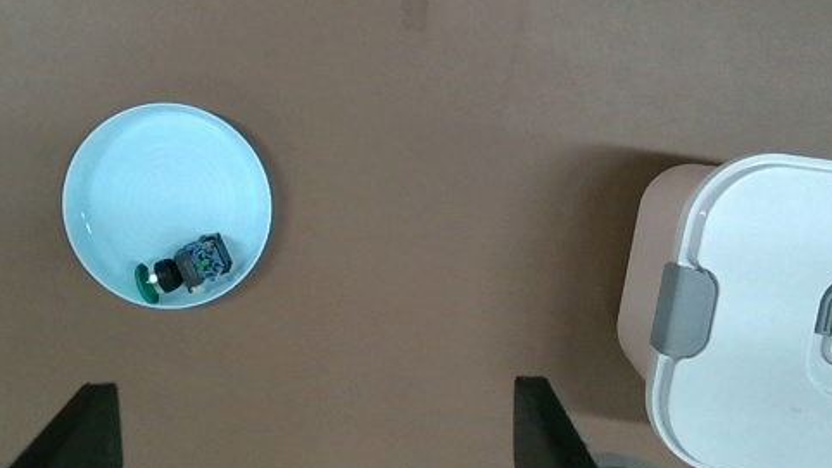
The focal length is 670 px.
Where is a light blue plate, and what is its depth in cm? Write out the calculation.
Pixel: (163, 175)
Edge pixels: (63, 206), (270, 206)
Apparent size = 270 - 63 = 207 px
Actual size ≈ 18.6 cm
Depth = focal length · actual size / apparent size = 670 · 18.6 / 207 = 60.2 cm
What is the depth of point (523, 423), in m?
0.140
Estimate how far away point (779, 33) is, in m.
0.609
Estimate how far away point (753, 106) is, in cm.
61.5
